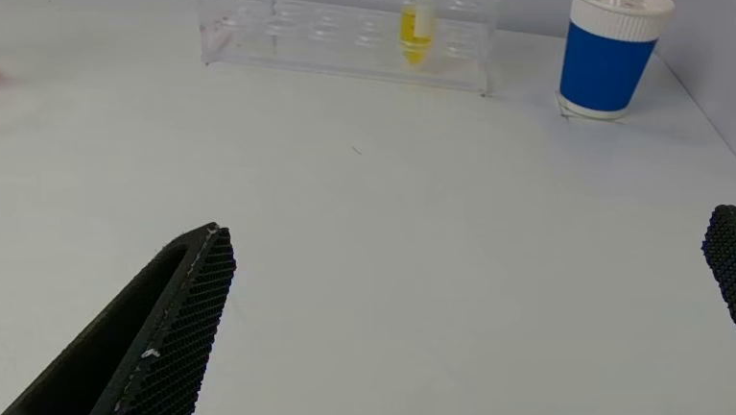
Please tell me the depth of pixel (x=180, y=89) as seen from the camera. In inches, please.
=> 19.3 in
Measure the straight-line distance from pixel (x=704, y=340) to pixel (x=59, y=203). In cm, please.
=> 35.5 cm
